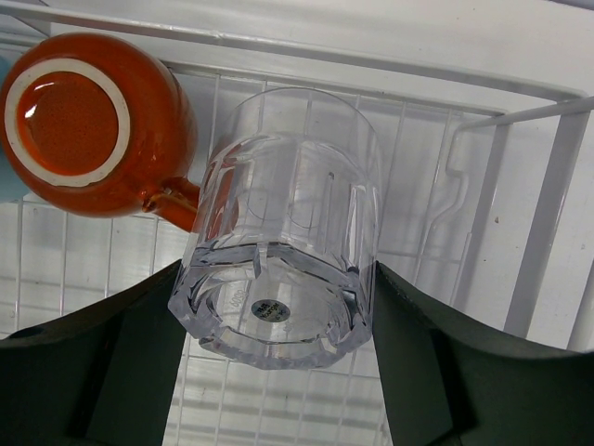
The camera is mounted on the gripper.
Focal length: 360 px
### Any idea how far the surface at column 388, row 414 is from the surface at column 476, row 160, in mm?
I get 196 mm.

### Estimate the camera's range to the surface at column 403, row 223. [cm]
25.8 cm.

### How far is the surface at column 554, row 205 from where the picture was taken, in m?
0.150 m, roughly.

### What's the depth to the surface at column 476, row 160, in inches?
Maybe 9.9 in.

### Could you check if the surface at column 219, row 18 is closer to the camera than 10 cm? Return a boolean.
False

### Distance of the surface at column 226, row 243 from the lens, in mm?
Maybe 113 mm.

